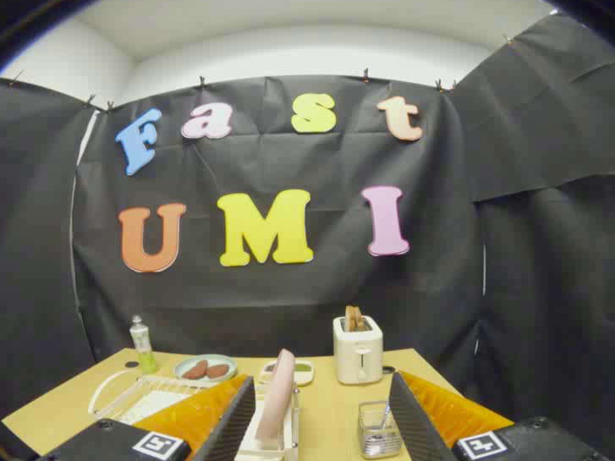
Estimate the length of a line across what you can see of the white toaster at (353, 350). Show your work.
Real size ≈ 12.2 cm
Opposite edges: (334, 351), (382, 349)
Apparent size = sqrt((382 - 334)^2 + (351 - 349)^2) = 48 px
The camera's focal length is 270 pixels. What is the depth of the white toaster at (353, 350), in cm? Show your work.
Depth = focal length * real size / apparent size = 270 * 12.2 / 48 = 68.6 cm
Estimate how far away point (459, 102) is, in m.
0.921
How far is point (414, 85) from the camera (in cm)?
98.0
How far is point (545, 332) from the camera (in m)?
0.657
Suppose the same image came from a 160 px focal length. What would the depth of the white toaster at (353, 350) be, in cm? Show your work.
Depth = focal length * real size / apparent size = 160 * 12.2 / 48 = 40.7 cm
